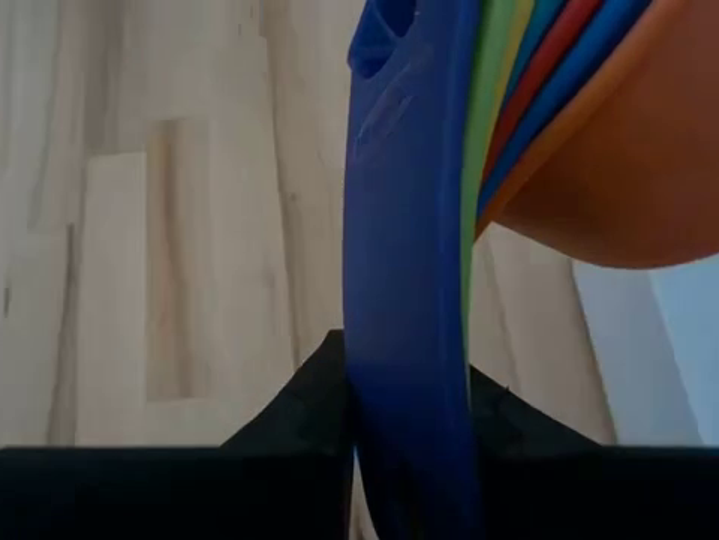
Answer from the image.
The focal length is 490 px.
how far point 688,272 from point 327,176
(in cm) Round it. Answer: around 25cm
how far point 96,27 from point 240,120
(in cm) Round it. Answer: around 15cm
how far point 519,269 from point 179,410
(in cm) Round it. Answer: around 24cm
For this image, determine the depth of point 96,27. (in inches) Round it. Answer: around 15in
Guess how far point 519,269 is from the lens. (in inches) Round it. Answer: around 13in
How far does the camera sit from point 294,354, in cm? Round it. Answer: around 30cm
